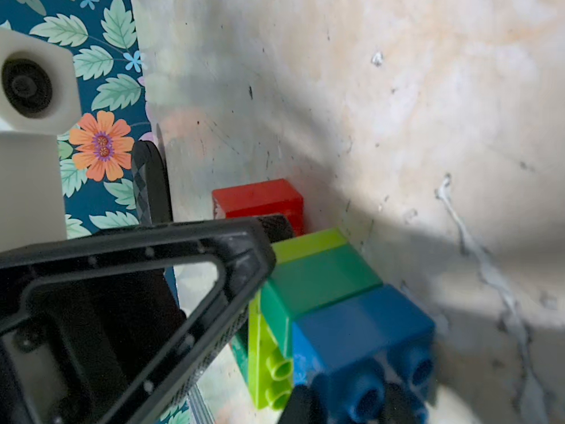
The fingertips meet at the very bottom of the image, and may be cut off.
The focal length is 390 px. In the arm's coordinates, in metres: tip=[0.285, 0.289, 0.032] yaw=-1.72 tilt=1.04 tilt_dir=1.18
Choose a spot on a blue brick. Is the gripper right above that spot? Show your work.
Blue brick: at (357, 332)
Where the gripper would land: (414, 368)
Offset right in the picture: about 0.000 m
Offset up in the picture: about 0.016 m
Picture right, in the arm's axes = (cos(yaw), sin(yaw)) = (cos(-1.72), sin(-1.72)) = (-0.149, -0.989)
Picture up, in the arm's axes = (-sin(yaw), cos(yaw)) = (0.989, -0.149)
Move = offset right * picture right + offset up * picture up = 0.000 * (-0.149, -0.989) + 0.016 * (0.989, -0.149) = (0.016, -0.002) m
New position = tip + move = (0.285, 0.289) + (0.016, -0.002) = (0.301, 0.287) m
Length of the move = sqrt(0.016^2 + (-0.002)^2) = 0.016 m
Lined up (within 0.02 m)? 0.016 < 0.02, so yes
